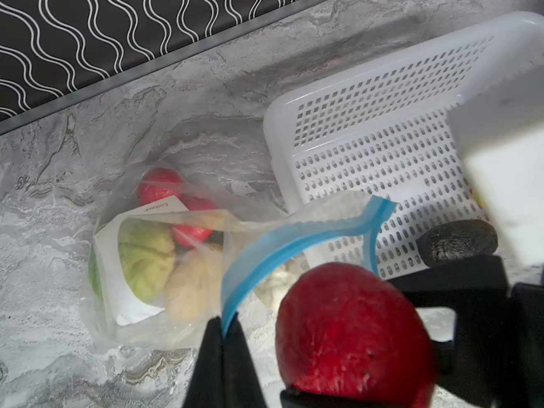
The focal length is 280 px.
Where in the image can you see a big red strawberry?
(348, 328)

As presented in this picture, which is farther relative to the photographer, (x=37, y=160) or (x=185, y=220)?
(x=37, y=160)

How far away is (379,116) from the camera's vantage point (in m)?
0.41

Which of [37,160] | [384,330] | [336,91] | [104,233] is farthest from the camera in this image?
[37,160]

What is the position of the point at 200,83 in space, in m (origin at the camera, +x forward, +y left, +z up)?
(0.408, 0.114, 0.177)

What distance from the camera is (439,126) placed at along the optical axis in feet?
1.39

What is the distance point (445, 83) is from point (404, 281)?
0.37m

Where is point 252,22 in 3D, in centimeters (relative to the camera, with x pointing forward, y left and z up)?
(46.0, 3.5, 29.6)

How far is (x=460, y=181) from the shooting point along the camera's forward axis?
415 millimetres

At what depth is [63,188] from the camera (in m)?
0.36

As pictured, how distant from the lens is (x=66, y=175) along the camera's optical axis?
1.183ft

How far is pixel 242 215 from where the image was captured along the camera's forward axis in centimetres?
37.9

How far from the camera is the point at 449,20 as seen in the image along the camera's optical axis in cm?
47.0

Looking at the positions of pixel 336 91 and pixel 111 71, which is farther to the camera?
pixel 111 71

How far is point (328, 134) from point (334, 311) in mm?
312

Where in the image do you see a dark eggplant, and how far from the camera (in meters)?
[455,241], 0.354 meters

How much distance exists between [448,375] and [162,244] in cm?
25.1

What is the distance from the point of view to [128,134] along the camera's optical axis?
1.252ft

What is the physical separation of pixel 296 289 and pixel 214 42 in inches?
17.42

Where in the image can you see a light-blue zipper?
(288, 241)

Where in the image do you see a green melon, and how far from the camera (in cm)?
(144, 259), 28.3 cm
